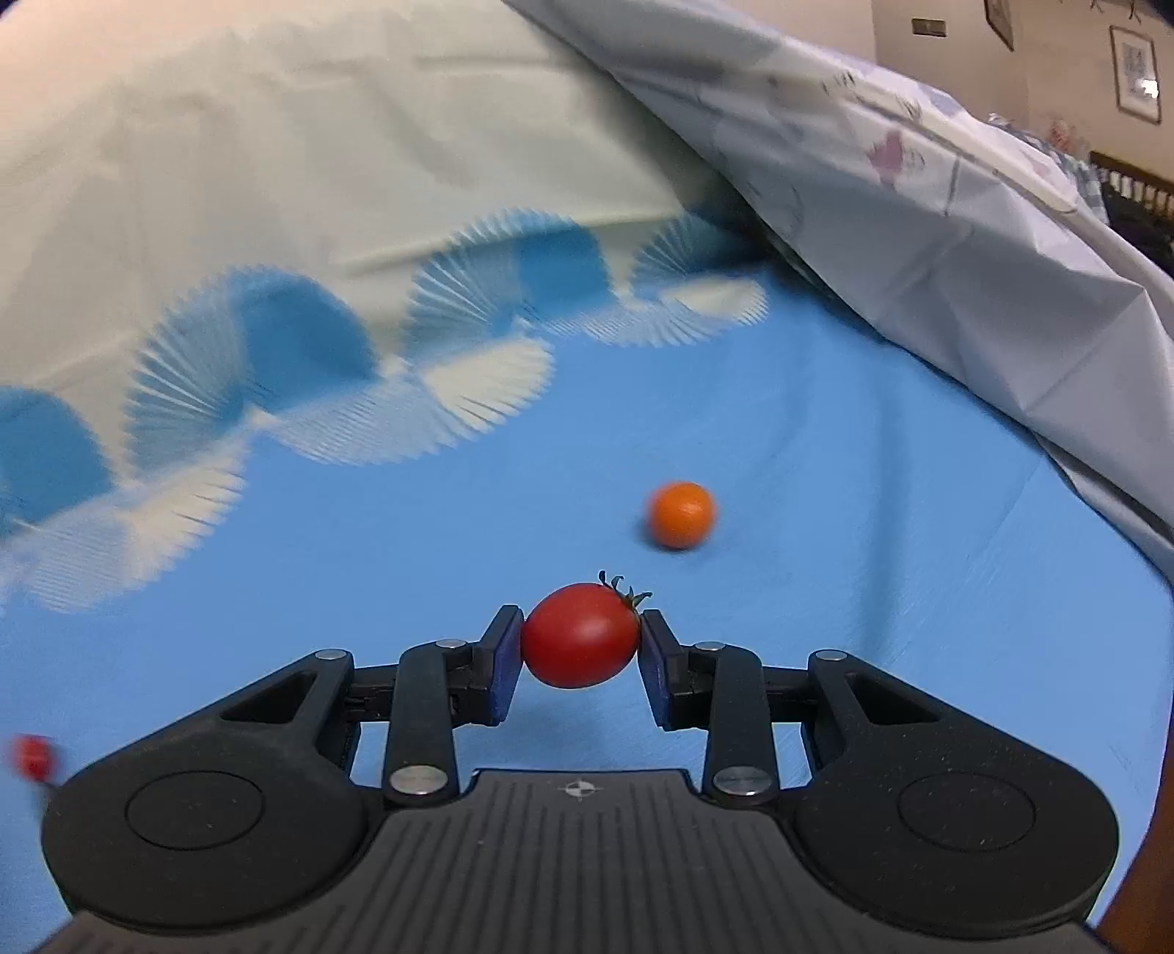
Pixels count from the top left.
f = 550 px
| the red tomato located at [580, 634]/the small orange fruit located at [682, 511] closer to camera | The red tomato. |
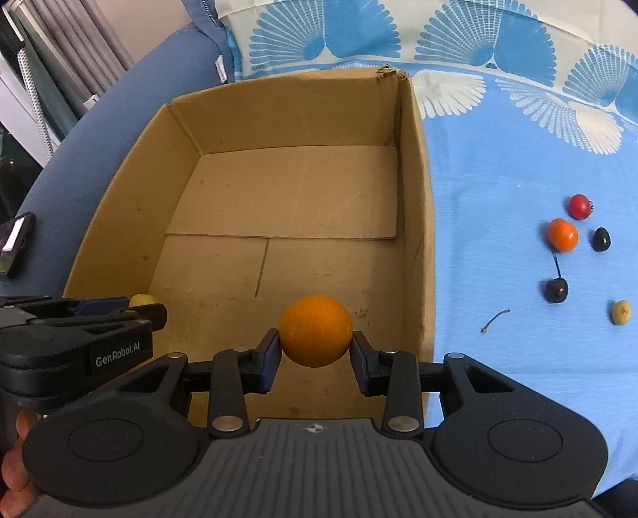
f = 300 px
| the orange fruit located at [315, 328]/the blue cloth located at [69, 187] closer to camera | The orange fruit. |
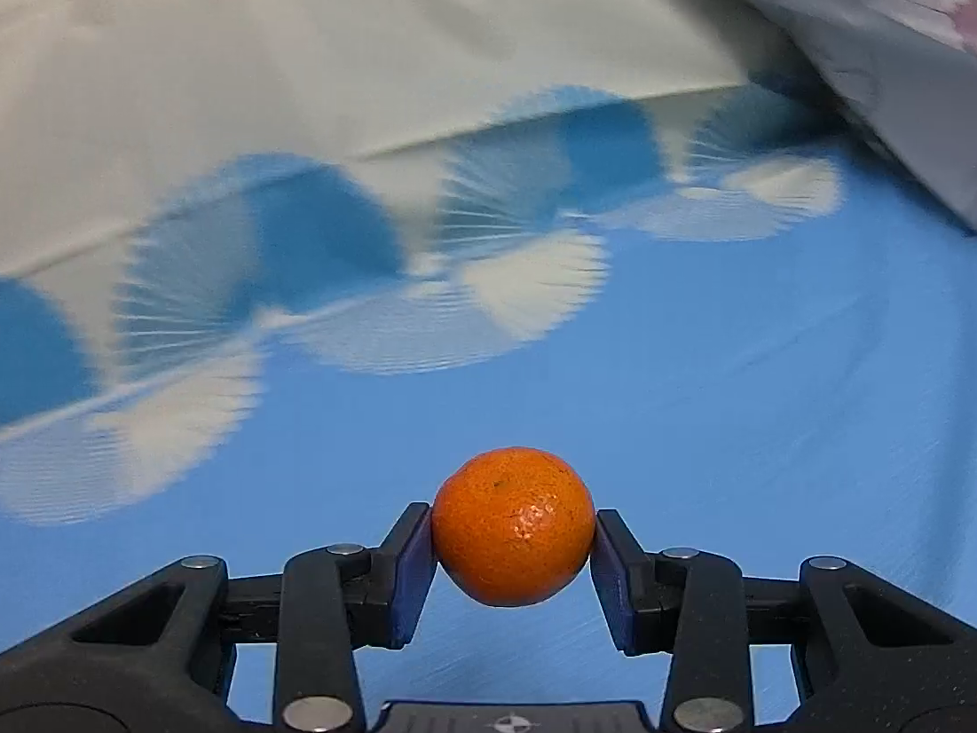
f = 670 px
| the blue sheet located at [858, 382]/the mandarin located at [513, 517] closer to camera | The mandarin. |
